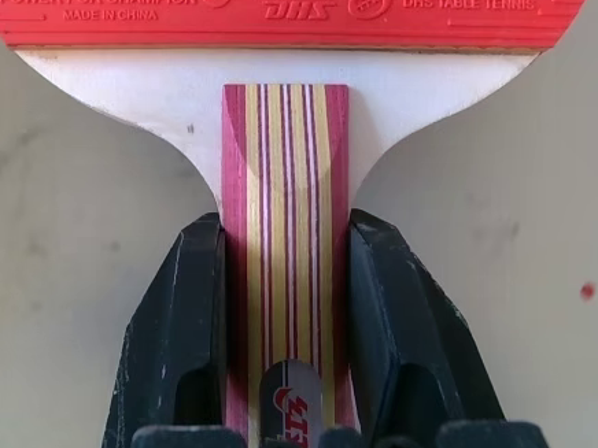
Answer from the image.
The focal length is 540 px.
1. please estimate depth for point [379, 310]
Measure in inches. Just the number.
4
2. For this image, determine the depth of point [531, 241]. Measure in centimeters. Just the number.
15
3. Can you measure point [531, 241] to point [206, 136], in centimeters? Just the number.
10
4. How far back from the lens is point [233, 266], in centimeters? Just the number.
11
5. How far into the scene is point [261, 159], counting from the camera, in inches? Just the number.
4
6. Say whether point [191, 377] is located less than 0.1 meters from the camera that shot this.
Yes.
